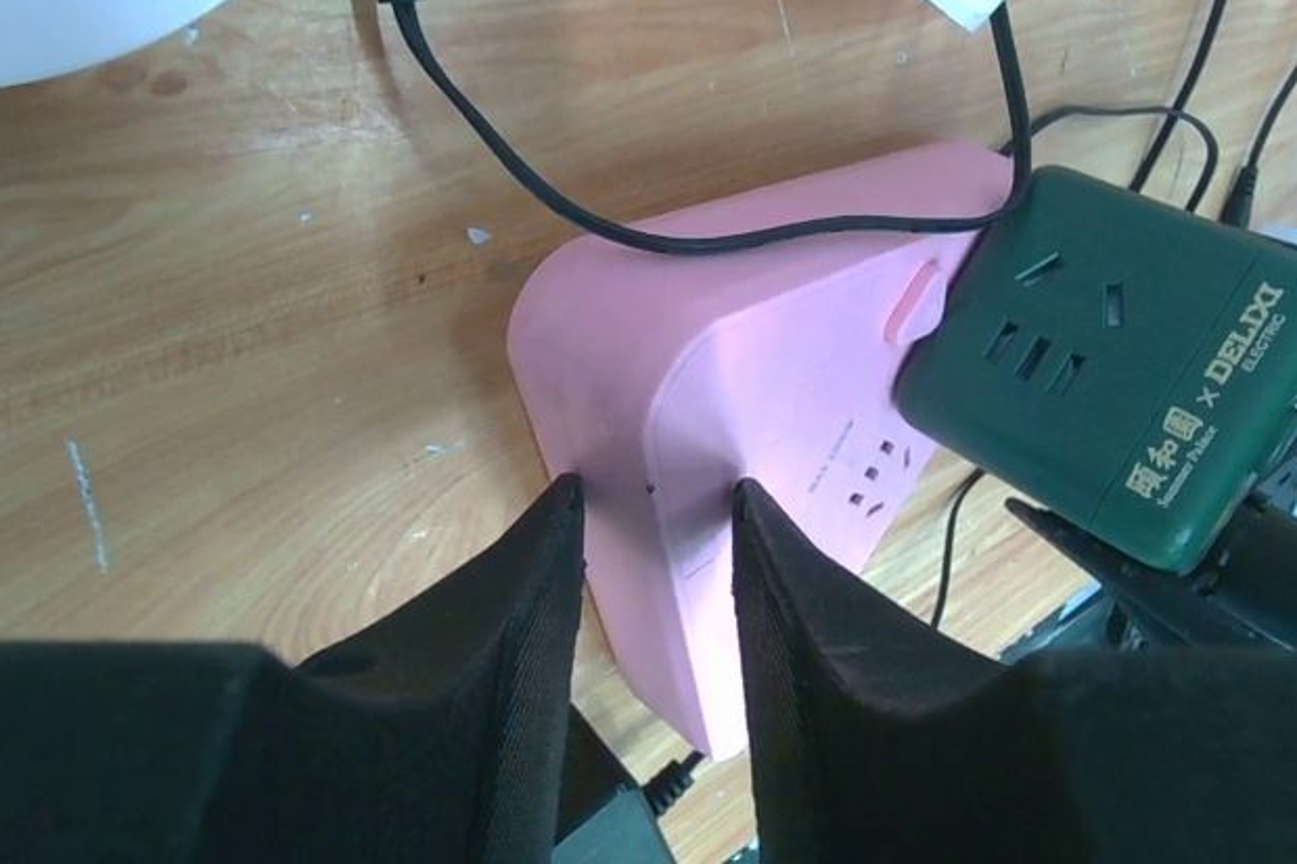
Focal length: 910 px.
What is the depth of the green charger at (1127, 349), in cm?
15.0
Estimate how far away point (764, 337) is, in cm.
14.0
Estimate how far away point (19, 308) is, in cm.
11.5
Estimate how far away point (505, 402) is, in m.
0.168
